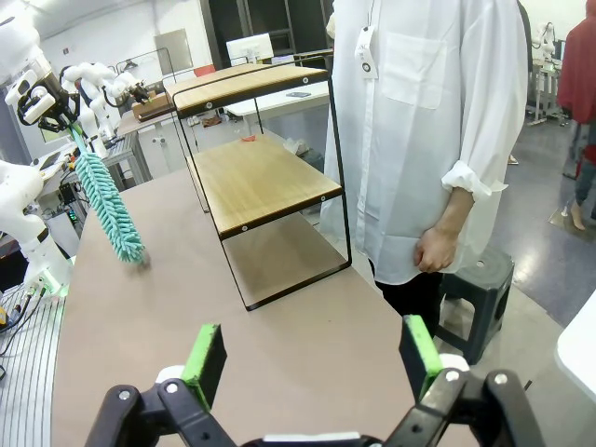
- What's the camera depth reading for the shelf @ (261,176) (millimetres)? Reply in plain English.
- That's 606 mm.
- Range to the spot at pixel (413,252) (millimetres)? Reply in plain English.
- About 747 mm.
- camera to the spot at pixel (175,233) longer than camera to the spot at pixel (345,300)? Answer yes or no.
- Yes
